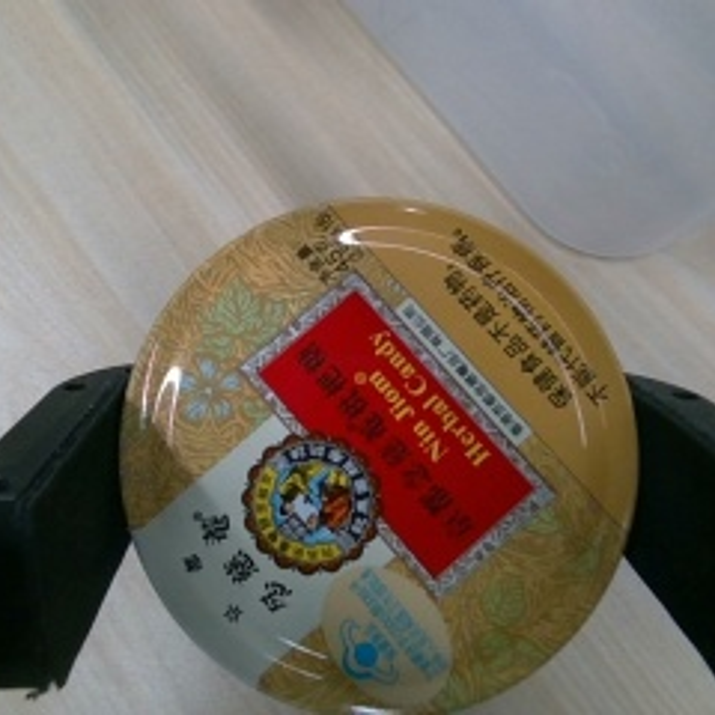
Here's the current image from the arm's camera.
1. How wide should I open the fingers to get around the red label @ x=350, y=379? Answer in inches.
0.5 inches.
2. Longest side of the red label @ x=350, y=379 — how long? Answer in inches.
1.3 inches.
